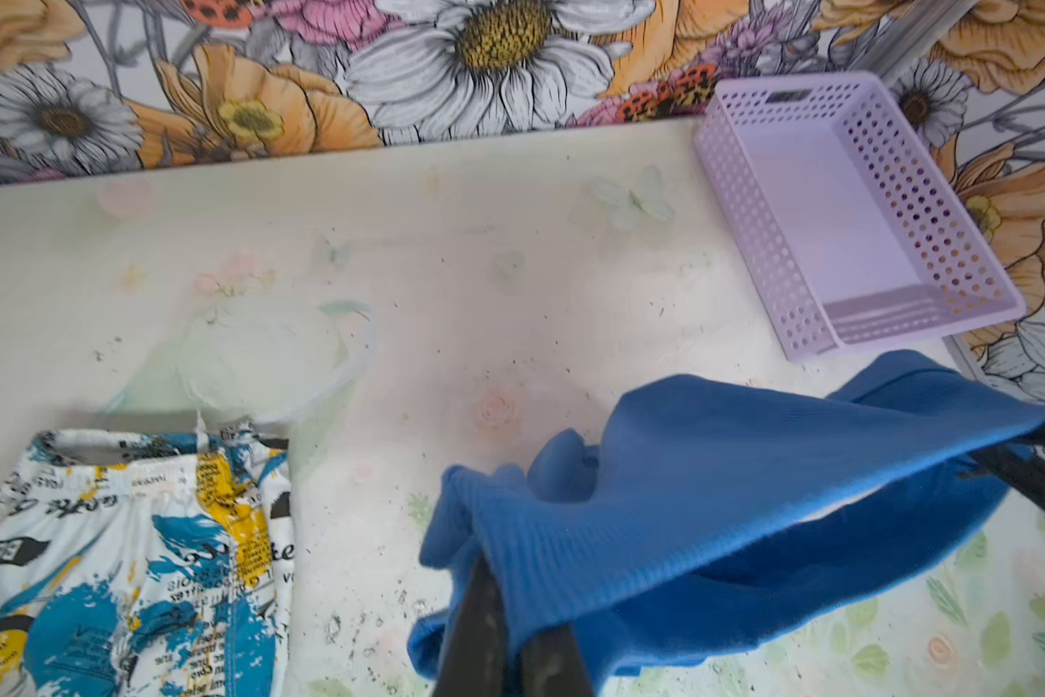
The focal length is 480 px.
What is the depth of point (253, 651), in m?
0.350
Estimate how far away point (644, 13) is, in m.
0.532
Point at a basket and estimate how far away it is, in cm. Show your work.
Position in the image: (877, 269)
Edge pixels: (742, 256), (938, 169)
Size in the image = sqrt((938 - 742)**2 + (256 - 169)**2) = 214 px
Physical size ~ 27.1 cm
Depth = focal length * physical size / size in the image = 480 * 27.1 / 214 = 60.8 cm
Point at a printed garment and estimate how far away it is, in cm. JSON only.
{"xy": [78, 606], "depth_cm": 35.1}
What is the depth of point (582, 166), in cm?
62.0
